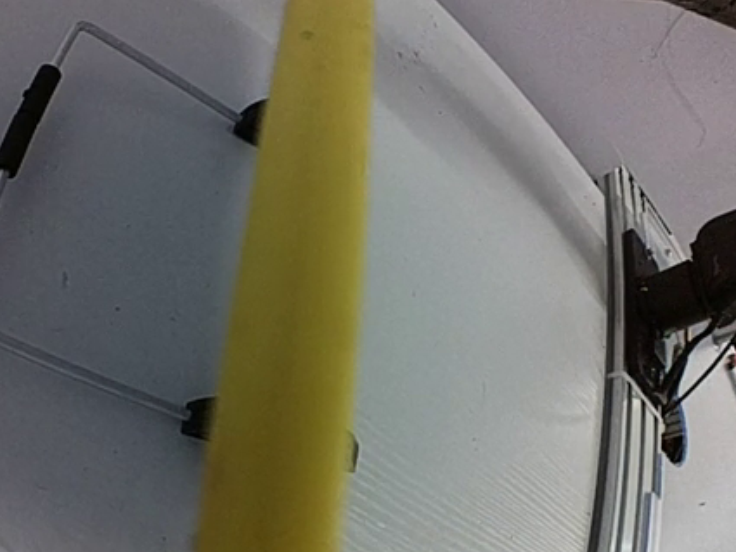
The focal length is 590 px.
**Which one is more in the foreground, pixel (582, 497) or pixel (615, 187)? Tell me briefly.**
Should be pixel (582, 497).

**Which one is more in the foreground, pixel (430, 378) or pixel (12, 177)? Tell me briefly.**
Should be pixel (12, 177).

**Which one is more in the foreground, pixel (68, 350) or pixel (529, 440)? Tell me briefly.**
Should be pixel (68, 350).

